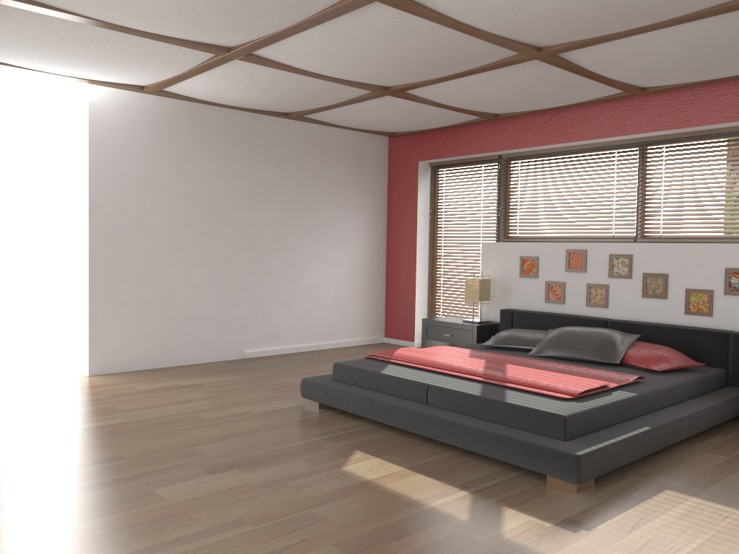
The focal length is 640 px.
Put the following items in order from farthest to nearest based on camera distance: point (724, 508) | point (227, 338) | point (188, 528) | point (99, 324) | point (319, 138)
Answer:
1. point (319, 138)
2. point (227, 338)
3. point (99, 324)
4. point (724, 508)
5. point (188, 528)

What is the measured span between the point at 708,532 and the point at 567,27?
257cm

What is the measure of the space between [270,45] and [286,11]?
652 millimetres

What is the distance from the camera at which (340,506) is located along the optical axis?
2768 millimetres

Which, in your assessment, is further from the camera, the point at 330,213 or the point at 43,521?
the point at 330,213

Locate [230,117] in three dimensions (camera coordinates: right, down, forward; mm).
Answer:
(-1336, -1530, 6153)

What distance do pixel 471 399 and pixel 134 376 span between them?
3.16 m

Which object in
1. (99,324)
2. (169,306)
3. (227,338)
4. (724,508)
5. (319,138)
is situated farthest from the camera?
(319,138)

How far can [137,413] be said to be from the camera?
166 inches

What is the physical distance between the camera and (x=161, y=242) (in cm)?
575

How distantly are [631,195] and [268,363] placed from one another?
3.61 m

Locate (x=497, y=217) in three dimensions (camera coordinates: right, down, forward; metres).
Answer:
(1.33, -0.62, 6.63)

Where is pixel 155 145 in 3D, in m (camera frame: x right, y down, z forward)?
(-1.90, -1.17, 5.68)

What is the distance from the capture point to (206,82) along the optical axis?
191 inches

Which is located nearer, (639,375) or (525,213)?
(639,375)

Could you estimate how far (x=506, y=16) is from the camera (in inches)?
131

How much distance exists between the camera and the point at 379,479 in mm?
3096

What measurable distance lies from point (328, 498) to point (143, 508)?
2.56 ft

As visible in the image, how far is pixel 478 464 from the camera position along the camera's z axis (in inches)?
132

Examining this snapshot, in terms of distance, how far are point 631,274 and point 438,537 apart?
350cm

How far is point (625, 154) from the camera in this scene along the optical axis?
5.62m

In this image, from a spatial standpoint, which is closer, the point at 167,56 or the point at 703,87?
the point at 167,56

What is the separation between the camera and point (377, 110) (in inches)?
224
